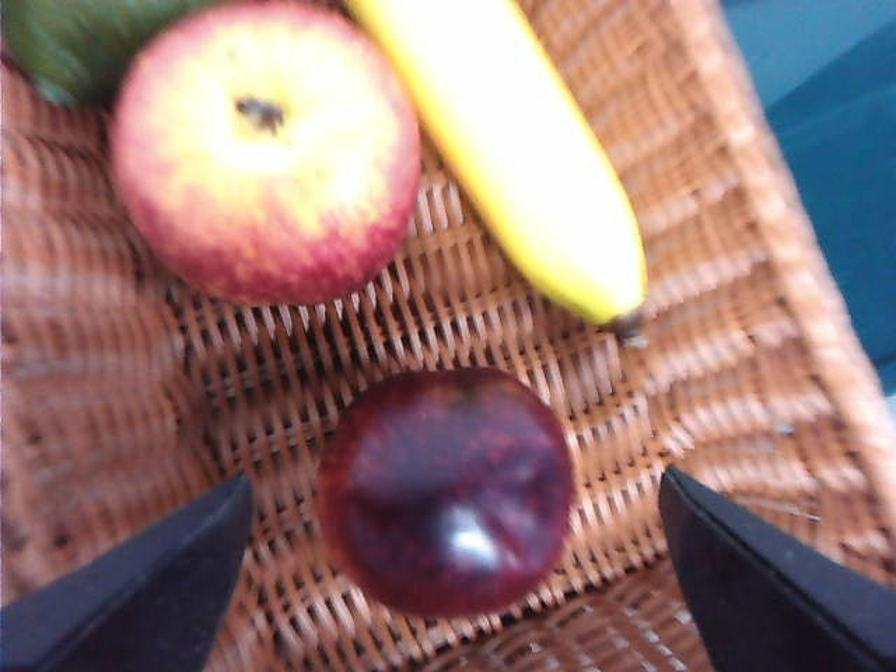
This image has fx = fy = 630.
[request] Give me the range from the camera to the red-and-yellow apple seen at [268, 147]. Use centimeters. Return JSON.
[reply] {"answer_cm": 13.1}
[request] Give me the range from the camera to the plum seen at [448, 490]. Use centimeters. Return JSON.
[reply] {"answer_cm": 13.1}
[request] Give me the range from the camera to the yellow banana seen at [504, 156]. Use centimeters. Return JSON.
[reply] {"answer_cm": 16.9}
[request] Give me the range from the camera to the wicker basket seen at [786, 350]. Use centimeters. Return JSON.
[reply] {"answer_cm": 16.2}
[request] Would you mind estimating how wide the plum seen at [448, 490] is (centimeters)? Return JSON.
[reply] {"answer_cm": 5.8}
